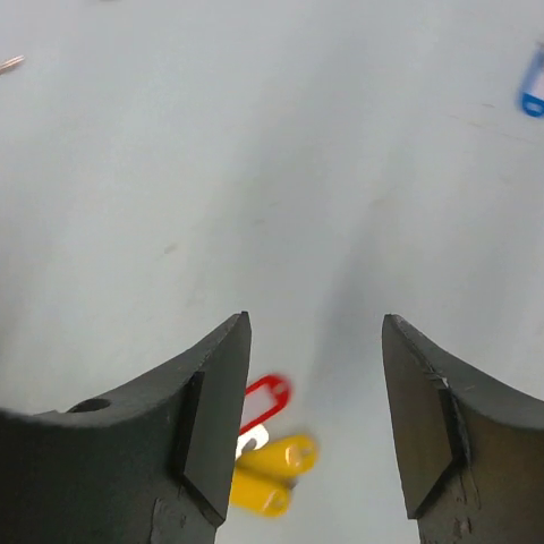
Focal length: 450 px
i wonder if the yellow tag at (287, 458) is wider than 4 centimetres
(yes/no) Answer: no
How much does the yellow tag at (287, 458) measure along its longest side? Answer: About 4.2 centimetres, I think.
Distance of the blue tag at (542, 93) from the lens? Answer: 27.3 centimetres, roughly.
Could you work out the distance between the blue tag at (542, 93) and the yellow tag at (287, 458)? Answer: I get 27.0 centimetres.
